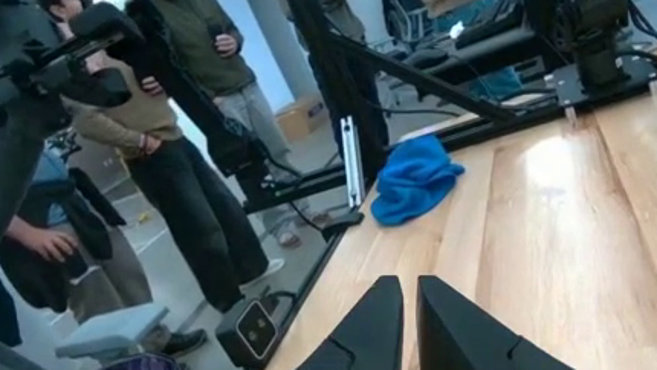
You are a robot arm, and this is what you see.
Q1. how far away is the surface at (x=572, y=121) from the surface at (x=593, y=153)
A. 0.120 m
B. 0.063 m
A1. A.

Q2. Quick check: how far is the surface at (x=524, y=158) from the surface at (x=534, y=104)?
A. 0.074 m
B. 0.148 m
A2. B.

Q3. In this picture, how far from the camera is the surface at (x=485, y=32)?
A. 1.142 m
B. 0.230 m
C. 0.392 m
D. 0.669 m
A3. A.

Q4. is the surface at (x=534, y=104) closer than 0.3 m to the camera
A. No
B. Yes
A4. A.

